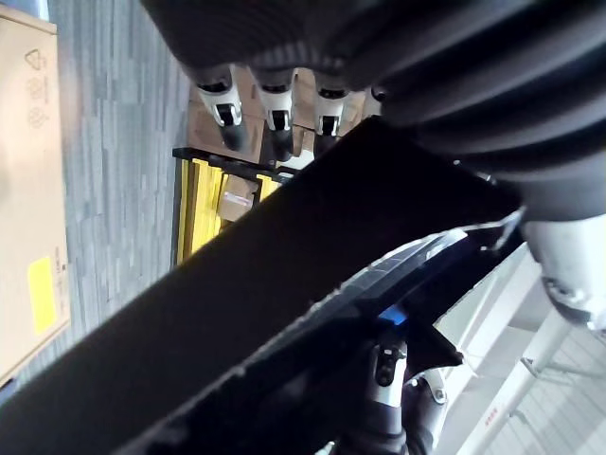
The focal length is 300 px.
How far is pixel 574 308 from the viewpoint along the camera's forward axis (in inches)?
5.15

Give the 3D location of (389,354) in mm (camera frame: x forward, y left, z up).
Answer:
(228, -63, -85)

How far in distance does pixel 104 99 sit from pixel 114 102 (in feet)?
0.146

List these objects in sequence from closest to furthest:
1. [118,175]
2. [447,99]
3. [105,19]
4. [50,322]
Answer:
[447,99], [50,322], [105,19], [118,175]

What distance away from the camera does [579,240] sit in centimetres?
10.2

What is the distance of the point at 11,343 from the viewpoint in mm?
289

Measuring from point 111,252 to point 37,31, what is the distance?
3.523 feet

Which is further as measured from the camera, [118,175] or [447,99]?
[118,175]

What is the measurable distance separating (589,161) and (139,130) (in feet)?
4.469

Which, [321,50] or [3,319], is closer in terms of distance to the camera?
[321,50]

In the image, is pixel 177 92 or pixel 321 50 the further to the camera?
pixel 177 92

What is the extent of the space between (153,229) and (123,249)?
0.708 ft

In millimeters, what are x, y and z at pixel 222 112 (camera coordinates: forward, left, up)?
(153, 44, 69)

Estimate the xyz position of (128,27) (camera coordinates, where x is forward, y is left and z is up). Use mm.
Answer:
(955, 584, 706)

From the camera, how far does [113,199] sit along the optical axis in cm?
110.4

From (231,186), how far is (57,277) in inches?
49.14

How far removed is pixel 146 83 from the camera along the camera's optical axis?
1.112 metres

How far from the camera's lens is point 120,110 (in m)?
1.022

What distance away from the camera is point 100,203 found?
3.436ft

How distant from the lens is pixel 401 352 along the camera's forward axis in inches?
9.05

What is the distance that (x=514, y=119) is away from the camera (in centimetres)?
5.9

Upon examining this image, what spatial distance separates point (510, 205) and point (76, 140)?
112.3cm

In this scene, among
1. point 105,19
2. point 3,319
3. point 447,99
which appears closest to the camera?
point 447,99
